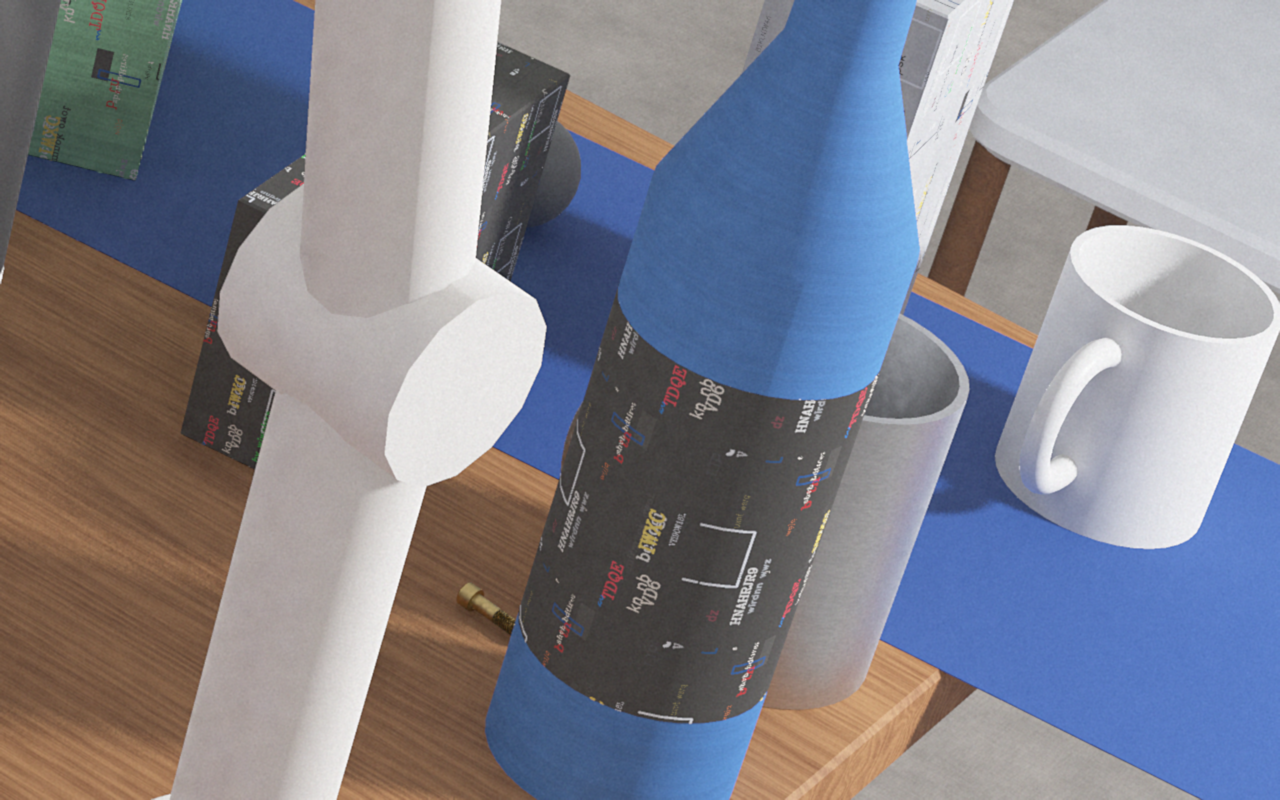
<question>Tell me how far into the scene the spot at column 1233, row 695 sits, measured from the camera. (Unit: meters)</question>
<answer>The camera is 1.3 meters from the spot at column 1233, row 695.</answer>
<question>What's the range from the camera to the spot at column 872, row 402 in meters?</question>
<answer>Its depth is about 1.2 meters.</answer>
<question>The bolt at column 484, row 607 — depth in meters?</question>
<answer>Depth: 1.2 meters.</answer>
